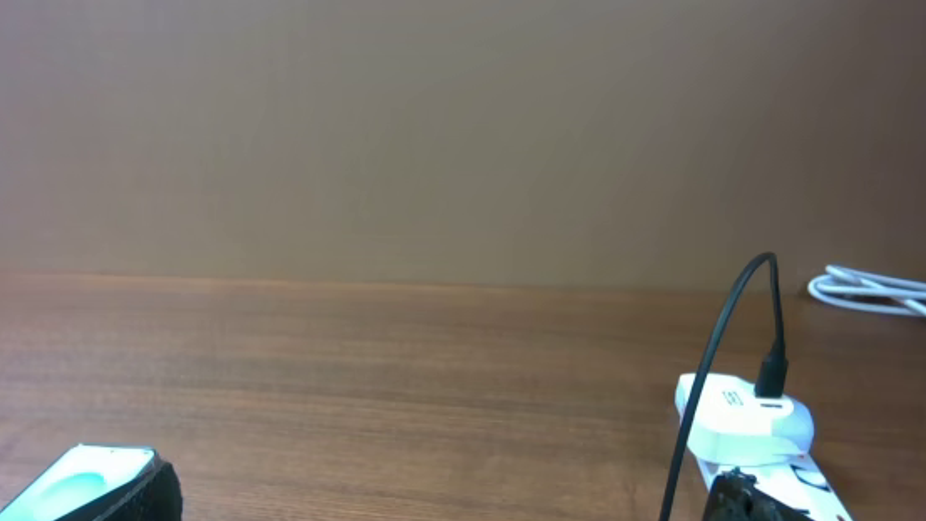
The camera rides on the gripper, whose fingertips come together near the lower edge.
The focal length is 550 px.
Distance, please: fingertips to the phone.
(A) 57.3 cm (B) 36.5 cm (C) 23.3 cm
(B)

